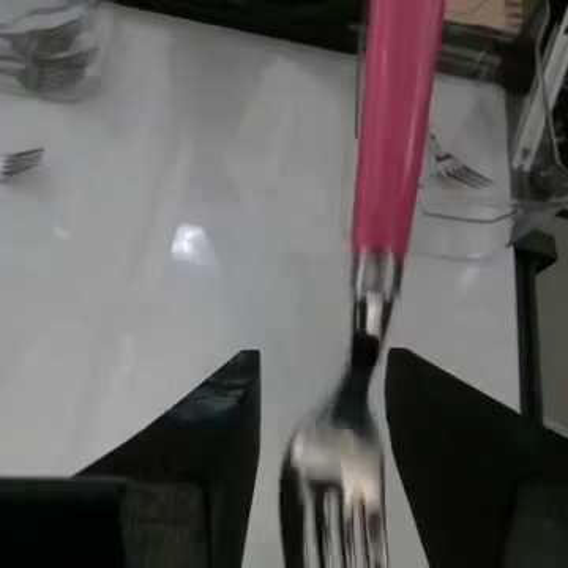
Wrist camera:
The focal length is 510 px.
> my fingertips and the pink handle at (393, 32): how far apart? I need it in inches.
2.8 inches
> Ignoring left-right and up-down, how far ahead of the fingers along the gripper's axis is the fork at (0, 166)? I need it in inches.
14.0 inches
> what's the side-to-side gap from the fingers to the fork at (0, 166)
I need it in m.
Left: 0.246 meters
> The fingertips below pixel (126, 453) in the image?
No
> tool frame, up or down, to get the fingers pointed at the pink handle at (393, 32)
Up
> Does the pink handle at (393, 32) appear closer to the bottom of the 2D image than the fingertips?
No
